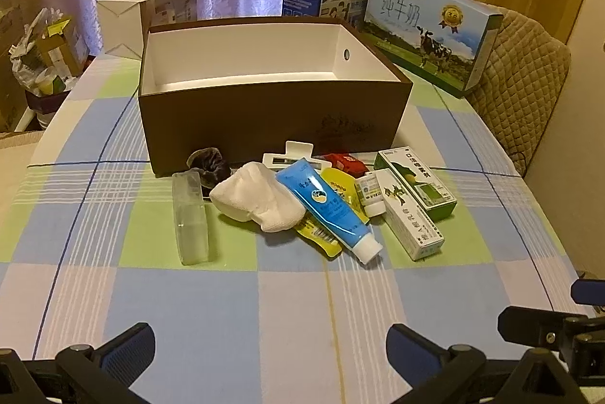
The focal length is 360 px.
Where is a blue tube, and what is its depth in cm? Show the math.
Position in the image: (329, 214)
Opposite edges: (288, 166), (377, 256)
Size in the image = √((377 − 288)² + (256 − 166)²) = 127 px
True size ≈ 14.4 cm
Distance from the camera = focal length × true size ÷ size in the image = 360 × 14.4 ÷ 127 = 40.8 cm
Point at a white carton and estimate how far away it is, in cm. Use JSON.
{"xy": [410, 219], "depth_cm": 39.7}
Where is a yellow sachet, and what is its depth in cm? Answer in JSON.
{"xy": [319, 235], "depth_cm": 39.2}
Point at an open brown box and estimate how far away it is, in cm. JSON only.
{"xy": [271, 127], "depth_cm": 43.2}
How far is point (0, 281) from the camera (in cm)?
32.9
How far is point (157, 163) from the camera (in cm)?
43.2
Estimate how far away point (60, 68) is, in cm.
96.3
